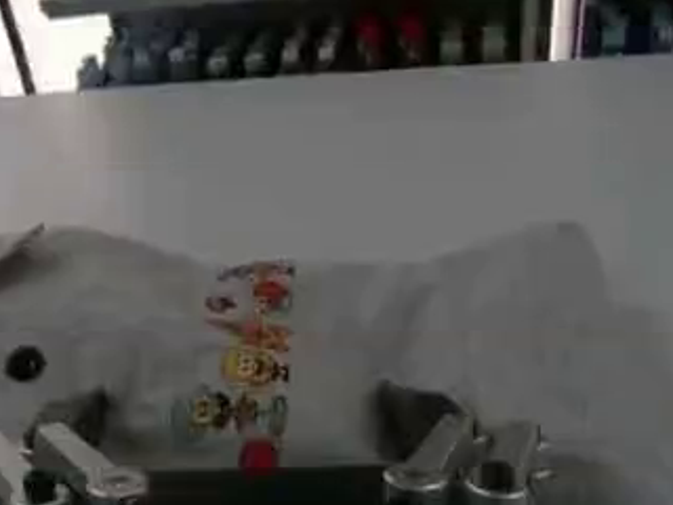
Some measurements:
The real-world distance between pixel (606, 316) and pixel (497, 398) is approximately 6.0 cm.
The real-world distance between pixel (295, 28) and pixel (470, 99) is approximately 103.7 cm.
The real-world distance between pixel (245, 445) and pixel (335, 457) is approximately 2.9 cm.
